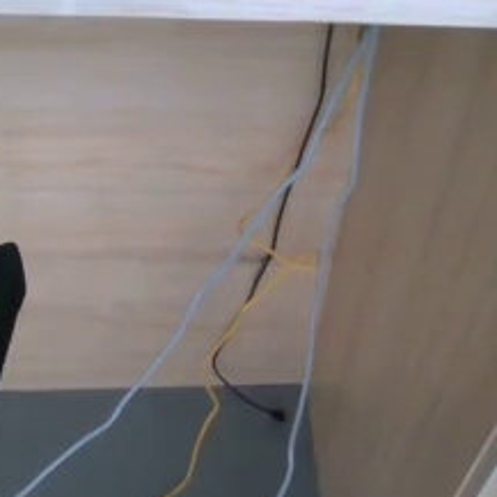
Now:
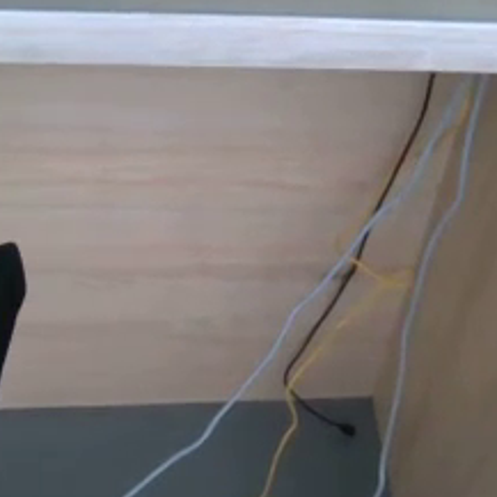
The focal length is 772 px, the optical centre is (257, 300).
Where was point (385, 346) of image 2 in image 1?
[312, 332]
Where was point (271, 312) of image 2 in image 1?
[193, 295]
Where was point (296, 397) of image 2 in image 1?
[225, 383]
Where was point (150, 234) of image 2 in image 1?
[62, 215]
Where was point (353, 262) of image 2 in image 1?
[269, 245]
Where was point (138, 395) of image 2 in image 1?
[69, 378]
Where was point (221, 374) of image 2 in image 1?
[150, 358]
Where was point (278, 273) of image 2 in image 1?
[196, 256]
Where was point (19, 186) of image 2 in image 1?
out of view
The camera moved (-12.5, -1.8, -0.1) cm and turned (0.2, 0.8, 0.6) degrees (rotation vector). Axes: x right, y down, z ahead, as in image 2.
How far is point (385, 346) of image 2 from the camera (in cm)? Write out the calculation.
In image 1: (312, 332)
Lens distortion: small
With the camera's turn undone = (312, 332) rotated by (-0.2, -0.8, -0.6) degrees = (302, 334)
Parallax in x = 302 - 385 = -83 px
Pixels from centre = 302 - 257 = 45 px
Depth = (focal length · move right - pixels from centre · move ahead) / parallax = (772 · (-12.5) - 45 · (-0.1)) / (-83) = (-9650 - (-4.5)) / (-83) = -9645.5 / (-83) = 116.2 cm
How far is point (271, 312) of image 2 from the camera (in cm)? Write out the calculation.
In image 1: (193, 295)
Lens distortion: small
With the camera's turn undone = (193, 295) rotated by (-0.2, -0.8, -0.6) degrees = (182, 298)
Parallax in x = 182 - 271 = -89 px
Pixels from centre = 182 - 257 = -75 px
Depth = (focal length · move right - pixels from centre · move ahead) / parallax = (772 · (-12.5) - (-75) · (-0.1)) / (-89) = (-9650 - 7.5) / (-89) = -9657.5 / (-89) = 108.5 cm
